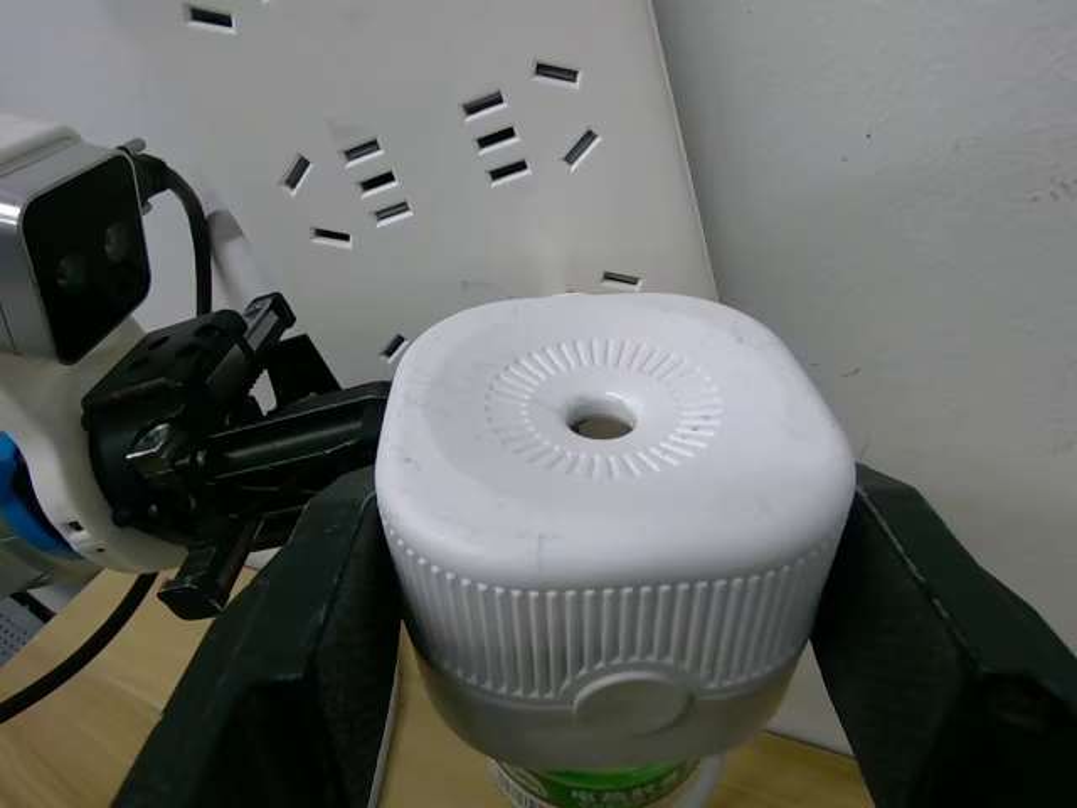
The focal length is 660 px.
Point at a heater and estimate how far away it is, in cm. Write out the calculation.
Location: (610, 507)
Opposite edges: (389, 550), (837, 550)
Apparent span = 837 - 389 = 448 px
True span: about 4.9 cm
Distance = focal length * true span / apparent span = 660 * 4.9 / 448 = 7.2 cm
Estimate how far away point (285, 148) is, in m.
0.128
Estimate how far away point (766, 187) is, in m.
0.146
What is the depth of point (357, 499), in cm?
8.2
